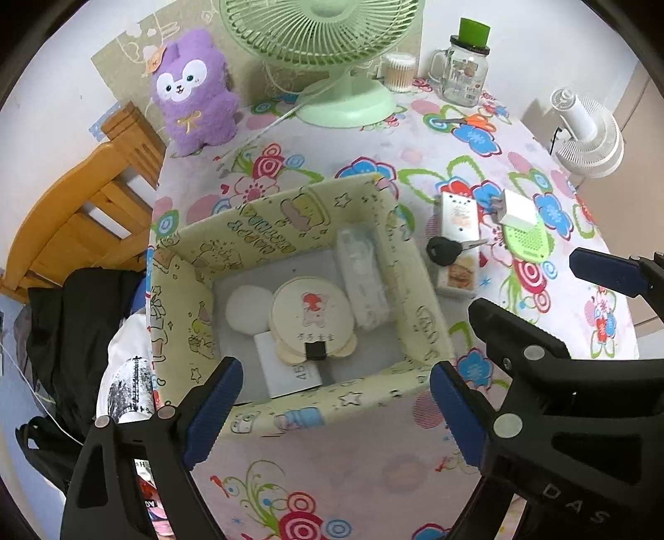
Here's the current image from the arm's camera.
Question: Between the spot at 184,158 and the spot at 303,393, which is at greater depth?
Answer: spot at 184,158

Question: distance from camera to the spot at 194,399 (m)?
Answer: 0.080

Question: Judging by depth only, is the spot at 303,260 nearer to the viewer than the spot at 406,236? (Y/N)
Answer: N.

Question: depth from camera for the spot at 291,122
I need it in m.
Answer: 0.353

Question: How far away from the viewer does the spot at 154,332 sit (m)?
Answer: 0.153

